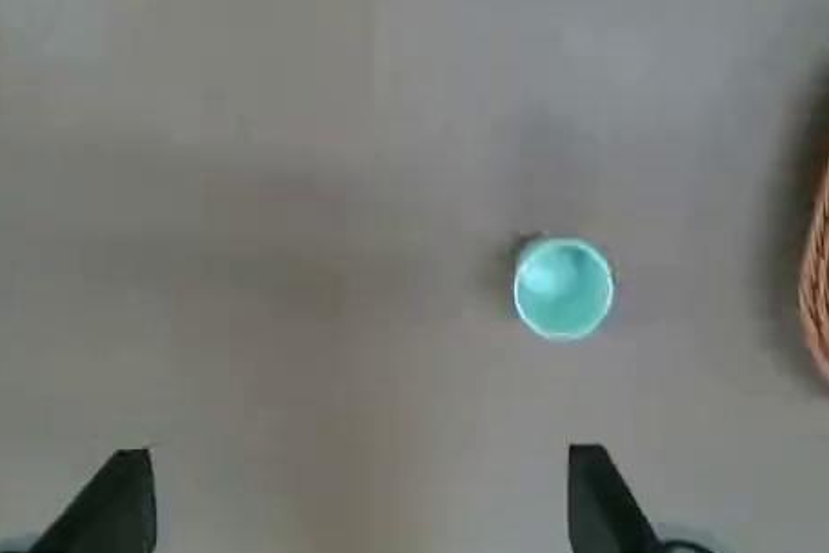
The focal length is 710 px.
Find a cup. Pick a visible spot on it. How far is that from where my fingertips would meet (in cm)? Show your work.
Where the fingertips would meet: at (367, 451), depth ~ 15.6 cm
Cup: at (562, 286), depth ~ 61.8 cm
Ahead = object depth - fingertip depth = 61.8 - 15.6 = 46.2 cm
Right of the fingertips ~ 14.6 cm
Down from the fingertips ~ 1.7 cm
Total distance = sqrt(ahead**2 + right**2 + down**2) = sqrt(46.2**2 + 14.6**2 + 1.7**2) = 48.5 cm
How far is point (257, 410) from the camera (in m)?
0.665
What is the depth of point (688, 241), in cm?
61.8
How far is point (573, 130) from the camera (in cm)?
61.0
